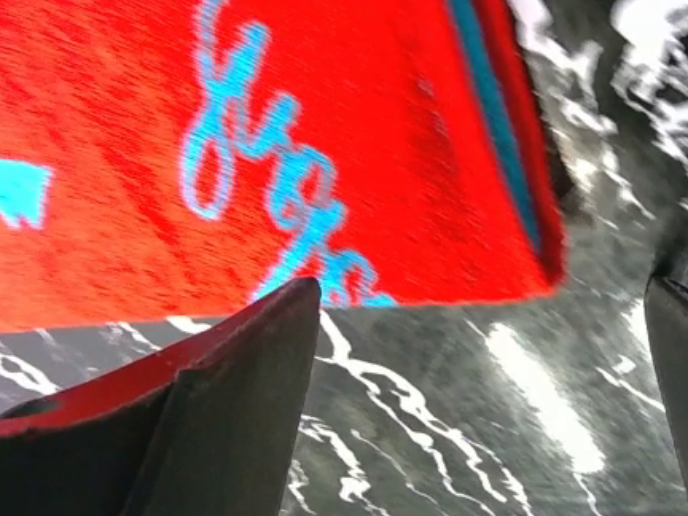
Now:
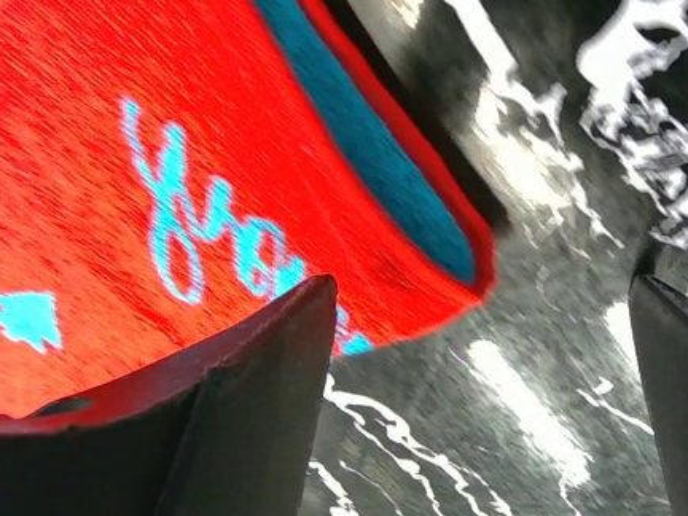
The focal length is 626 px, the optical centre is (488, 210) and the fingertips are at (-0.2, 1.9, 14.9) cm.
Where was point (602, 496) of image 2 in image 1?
[617, 479]
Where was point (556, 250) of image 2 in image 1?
[582, 219]
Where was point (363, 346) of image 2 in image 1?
[389, 305]
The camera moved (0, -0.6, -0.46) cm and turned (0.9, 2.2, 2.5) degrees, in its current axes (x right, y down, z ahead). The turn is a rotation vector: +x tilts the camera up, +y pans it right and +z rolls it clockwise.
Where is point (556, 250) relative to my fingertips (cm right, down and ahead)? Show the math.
Match in image 1: (582, 219)
Lens distortion: small
Corrected for the turn = (582, 219) rotated by (-0.9, -2.2, -2.5) degrees = (558, 225)
Disparity in y = 225 - 250 = -25 px
Pixels from centre = 225 - 210 = 15 px
Depth = (focal length * move down - pixels from centre * move ahead) / disparity = (626 * (-0.6) - 15 * (-0.46)) / (-25) = (-375.6 - (-6.9)) / (-25) = -368.7 / (-25) = 14.7 cm
Right of the camera = (x - centre x) * depth / focal length = (556 - 488) * 14.7 / 626 = 1.6 cm
Down from the camera = (y - centre y) * depth / focal length = (250 - 210) * 14.7 / 626 = 0.9 cm
From the fingertips = (right, down, depth) - fingertips = (1.6, 0.9, 14.7) - (-0.2, 1.9, 14.9) = (1.8, -1.0, -0.2) cm
Is that point where the fingertips would close? maybe
